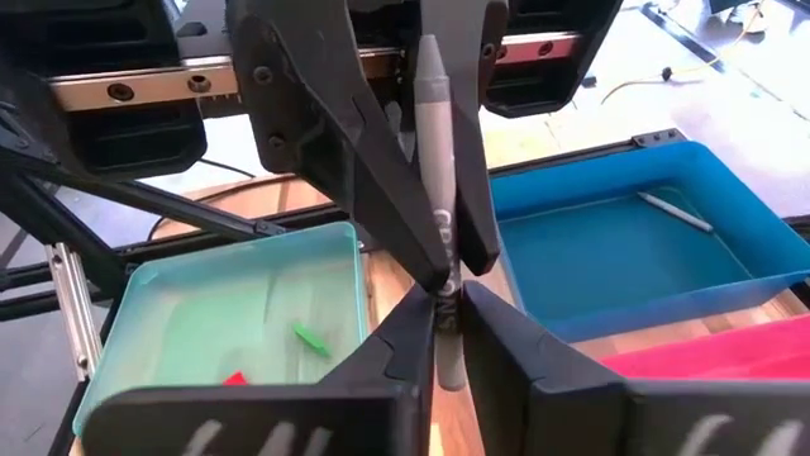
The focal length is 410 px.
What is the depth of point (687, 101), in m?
1.984
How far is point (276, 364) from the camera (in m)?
0.426
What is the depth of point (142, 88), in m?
0.114
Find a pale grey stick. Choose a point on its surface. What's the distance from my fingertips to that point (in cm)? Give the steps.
Where the fingertips would meet: pixel (452, 298), depth ≈ 10.9 cm
Pale grey stick: pixel (432, 81), depth ≈ 9.4 cm
Forward = object depth - fingertip depth = 9.4 - 10.9 = -1.5 cm
Right of the fingertips ≈ -0.6 cm
Down from the fingertips ≈ -5.2 cm
Total distance = sqrt(forward^2 + right^2 + down^2) = sqrt((-1.5)^2 + (-0.6)^2 + (-5.2)^2) = 5.4 cm
